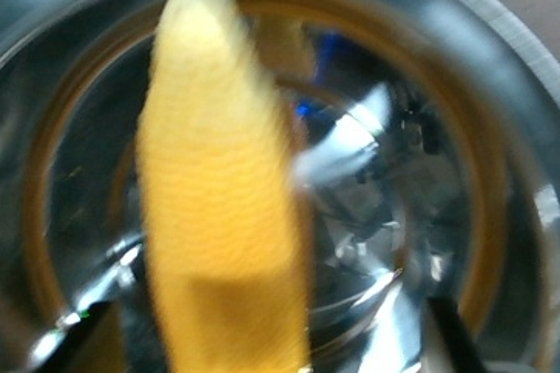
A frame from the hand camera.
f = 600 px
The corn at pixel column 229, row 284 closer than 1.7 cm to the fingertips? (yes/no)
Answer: no
